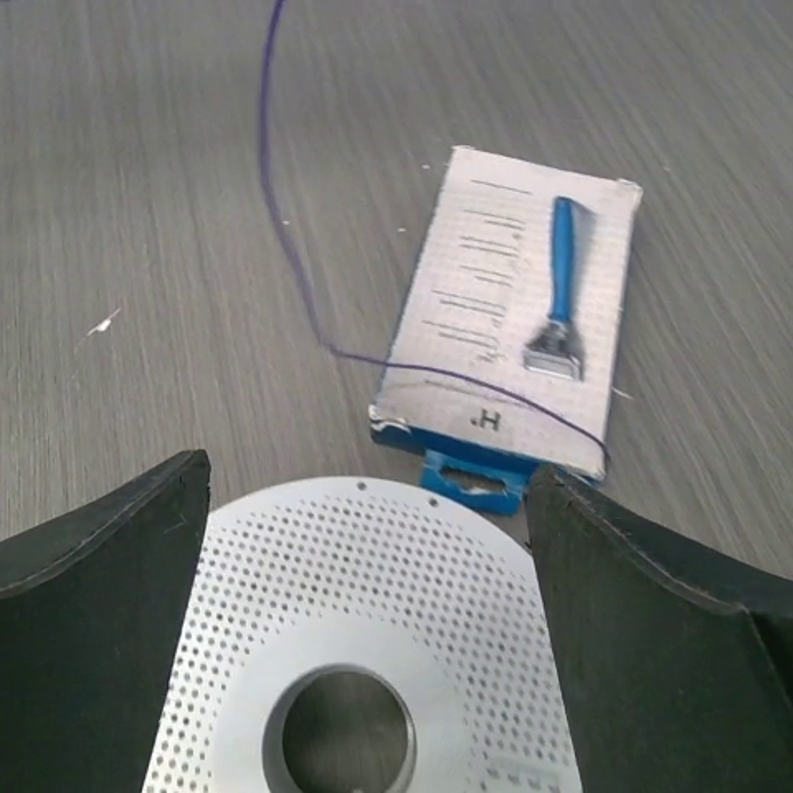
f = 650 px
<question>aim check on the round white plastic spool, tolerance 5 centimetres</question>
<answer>no</answer>
